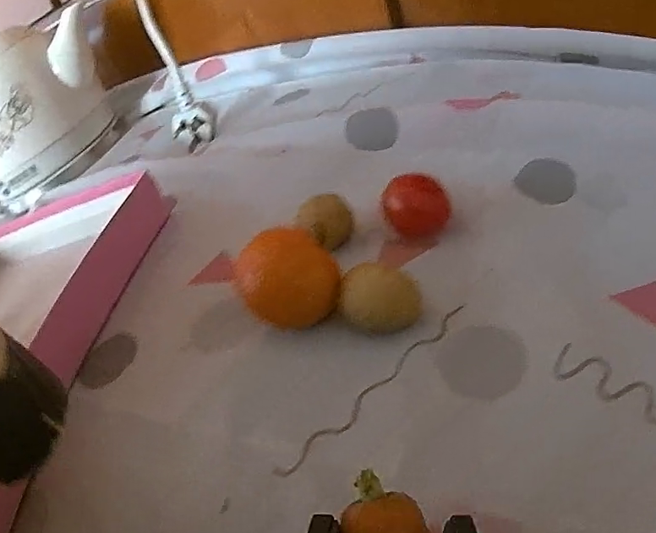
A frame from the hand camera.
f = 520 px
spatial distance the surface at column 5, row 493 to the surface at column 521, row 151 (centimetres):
27.5
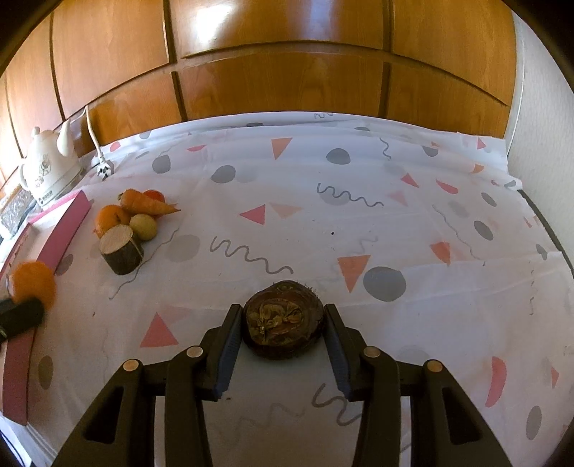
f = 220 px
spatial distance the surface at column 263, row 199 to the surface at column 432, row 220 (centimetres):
16.6
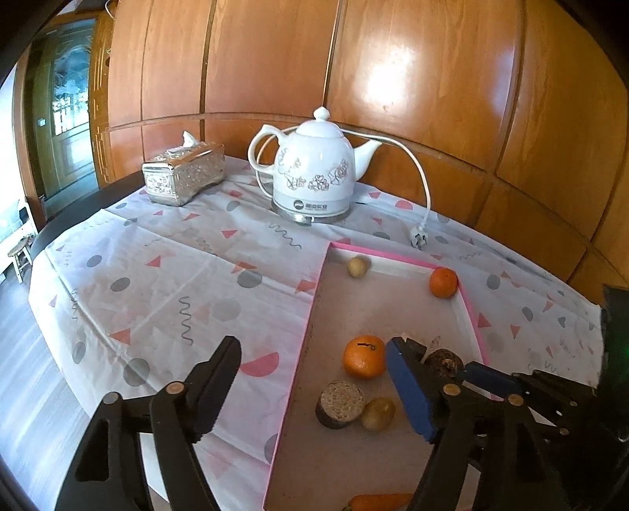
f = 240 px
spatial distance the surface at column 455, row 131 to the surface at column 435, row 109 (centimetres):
6.1
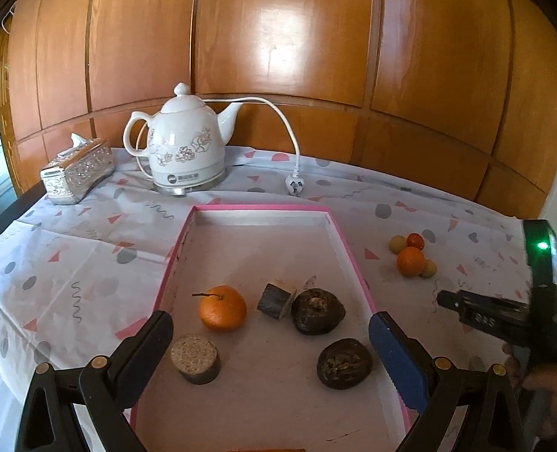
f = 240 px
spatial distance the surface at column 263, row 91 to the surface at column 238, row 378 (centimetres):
49.9
